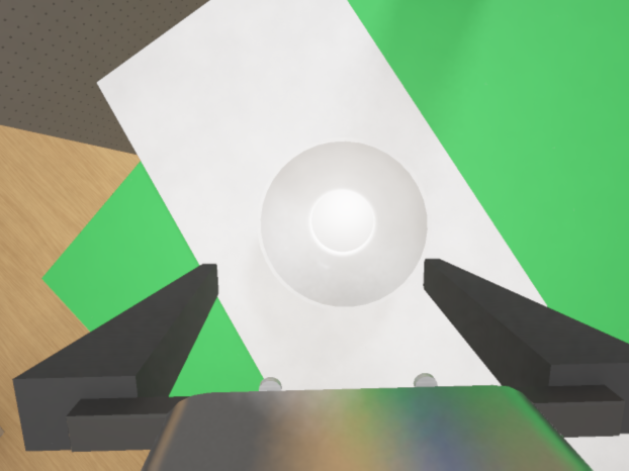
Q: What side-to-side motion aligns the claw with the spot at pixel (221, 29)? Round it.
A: Left by 8cm.
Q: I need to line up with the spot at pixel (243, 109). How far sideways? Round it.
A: Left by 6cm.
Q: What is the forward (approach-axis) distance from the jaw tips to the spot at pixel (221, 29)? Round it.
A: About 20cm.
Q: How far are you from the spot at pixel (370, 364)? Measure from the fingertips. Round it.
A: About 19cm.
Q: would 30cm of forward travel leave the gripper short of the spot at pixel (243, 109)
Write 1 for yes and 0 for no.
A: 0
